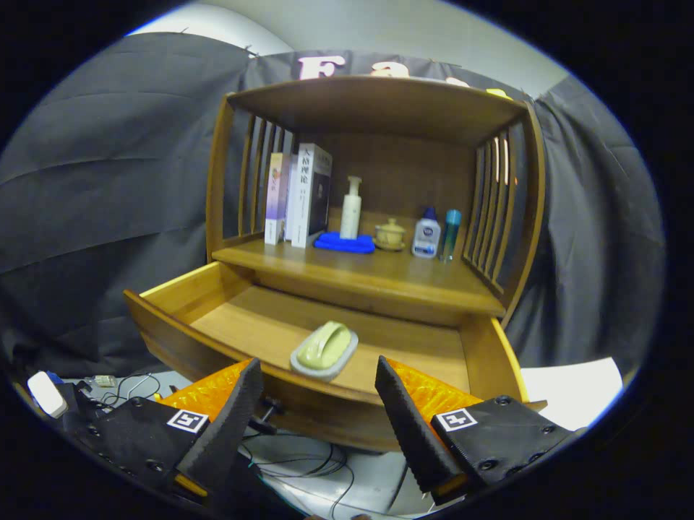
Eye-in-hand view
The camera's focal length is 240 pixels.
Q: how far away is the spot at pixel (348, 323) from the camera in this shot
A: Depth: 42.5 centimetres.
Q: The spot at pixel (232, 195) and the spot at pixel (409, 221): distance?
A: Looks like 80.7 centimetres.
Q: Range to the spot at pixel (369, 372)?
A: About 30.5 centimetres.
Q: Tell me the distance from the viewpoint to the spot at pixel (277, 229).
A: Approximately 50.9 centimetres.
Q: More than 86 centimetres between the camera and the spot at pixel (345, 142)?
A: no
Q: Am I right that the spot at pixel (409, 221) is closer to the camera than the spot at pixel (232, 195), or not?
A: yes
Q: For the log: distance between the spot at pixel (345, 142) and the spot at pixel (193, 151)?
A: About 68.7 centimetres apart.
